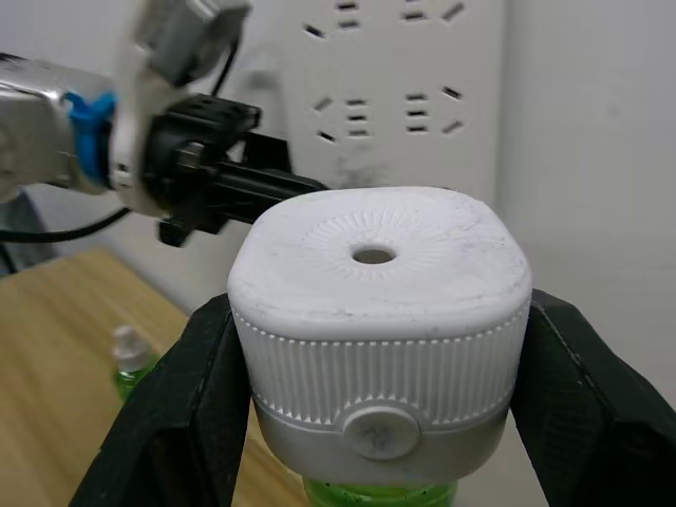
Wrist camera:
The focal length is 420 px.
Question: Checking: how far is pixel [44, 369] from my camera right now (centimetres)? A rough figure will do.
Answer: 41 centimetres.

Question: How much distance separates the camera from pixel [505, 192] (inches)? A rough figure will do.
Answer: 8 inches.

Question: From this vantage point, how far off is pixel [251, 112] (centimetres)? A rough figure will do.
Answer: 21 centimetres.

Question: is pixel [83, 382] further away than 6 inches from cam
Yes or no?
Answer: Yes.

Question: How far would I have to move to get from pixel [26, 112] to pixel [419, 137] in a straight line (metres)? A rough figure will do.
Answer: 0.18 metres.

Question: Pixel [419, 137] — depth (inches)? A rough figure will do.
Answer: 7 inches.

